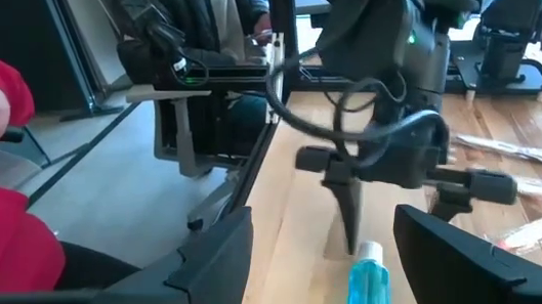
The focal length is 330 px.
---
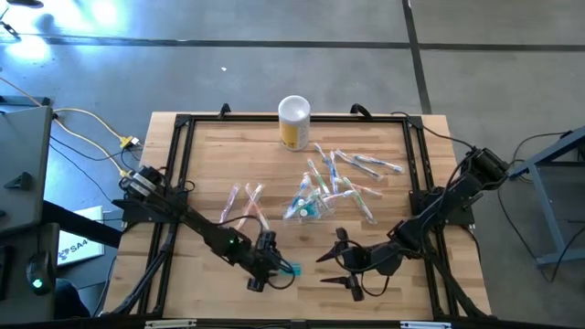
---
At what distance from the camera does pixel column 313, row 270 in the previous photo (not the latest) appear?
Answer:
31.5 centimeters
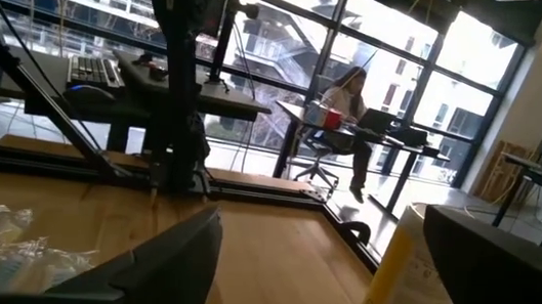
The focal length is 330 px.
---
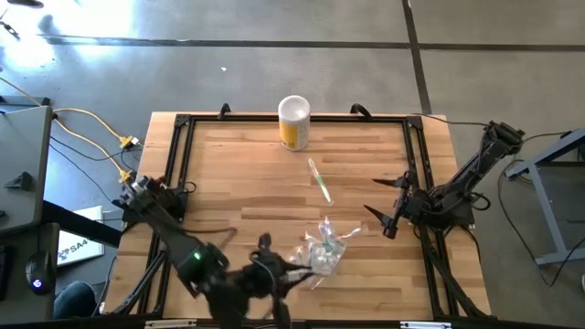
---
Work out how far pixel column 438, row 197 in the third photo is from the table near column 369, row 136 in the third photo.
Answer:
218.4 centimeters
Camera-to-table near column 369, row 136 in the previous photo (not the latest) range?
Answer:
280.1 centimeters
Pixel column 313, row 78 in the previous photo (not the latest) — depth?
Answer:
373.7 centimeters
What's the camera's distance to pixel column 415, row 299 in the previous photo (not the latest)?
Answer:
40.1 centimeters
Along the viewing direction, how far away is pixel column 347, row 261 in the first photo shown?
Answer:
31.7 centimeters
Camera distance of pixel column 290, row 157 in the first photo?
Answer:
45.9 centimeters
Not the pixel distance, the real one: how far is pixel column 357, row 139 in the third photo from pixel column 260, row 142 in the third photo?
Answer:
103.4 centimeters
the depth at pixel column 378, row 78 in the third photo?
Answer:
402.9 centimeters
